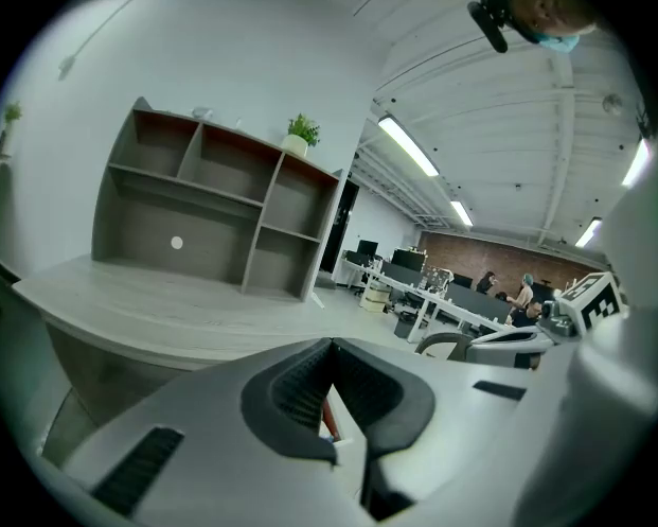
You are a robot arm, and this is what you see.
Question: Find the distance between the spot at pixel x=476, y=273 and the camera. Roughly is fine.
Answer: Its depth is about 3.49m.

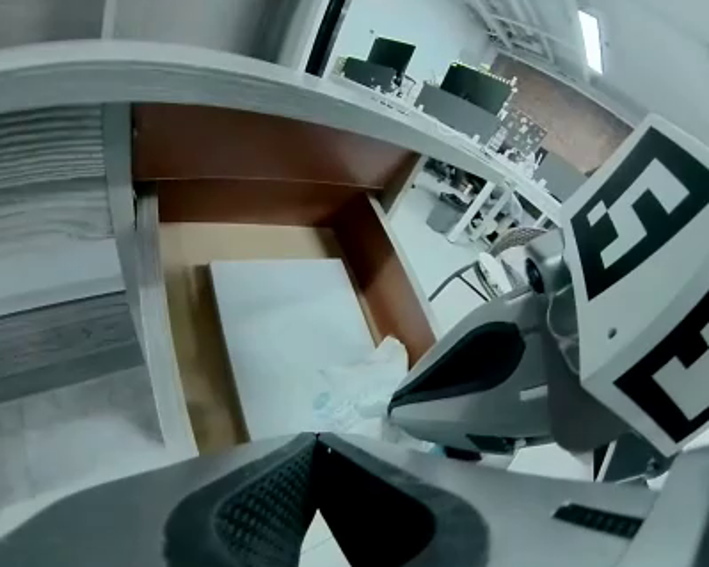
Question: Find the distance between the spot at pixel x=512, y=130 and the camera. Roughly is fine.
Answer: Its depth is about 1.84m.

